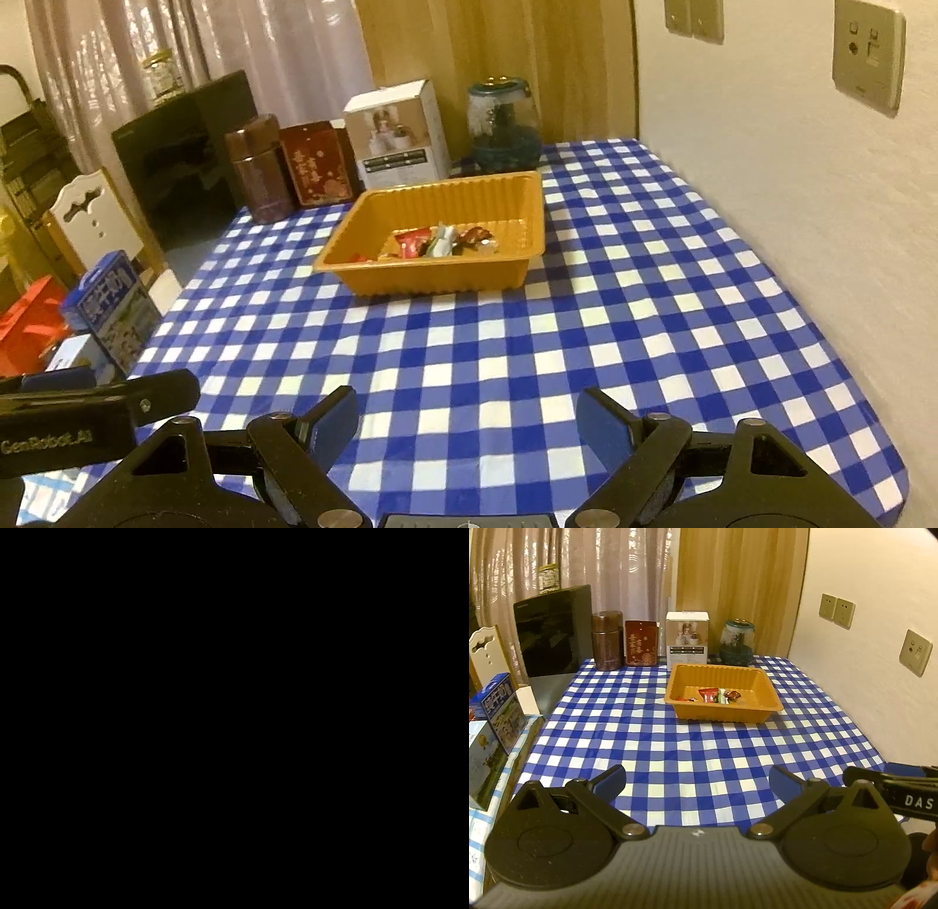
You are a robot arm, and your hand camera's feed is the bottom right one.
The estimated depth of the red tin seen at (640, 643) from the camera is 69.4 centimetres.
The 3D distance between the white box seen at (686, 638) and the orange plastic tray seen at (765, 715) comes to 35.3 centimetres.
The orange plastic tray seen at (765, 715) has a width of 27.8 centimetres.
